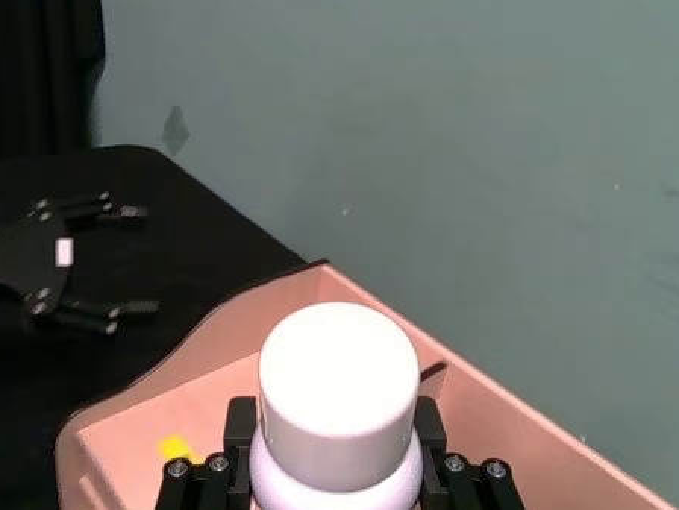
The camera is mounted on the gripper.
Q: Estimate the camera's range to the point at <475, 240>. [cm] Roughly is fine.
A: Around 51 centimeters.
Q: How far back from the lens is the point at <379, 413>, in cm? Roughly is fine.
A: The depth is 12 centimeters.
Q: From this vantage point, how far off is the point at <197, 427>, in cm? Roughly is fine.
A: 33 centimeters or so.
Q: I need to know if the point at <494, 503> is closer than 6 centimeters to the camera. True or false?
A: false
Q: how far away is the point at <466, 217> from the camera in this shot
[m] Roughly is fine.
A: Its depth is about 0.51 meters.
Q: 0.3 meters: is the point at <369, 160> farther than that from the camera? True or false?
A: true
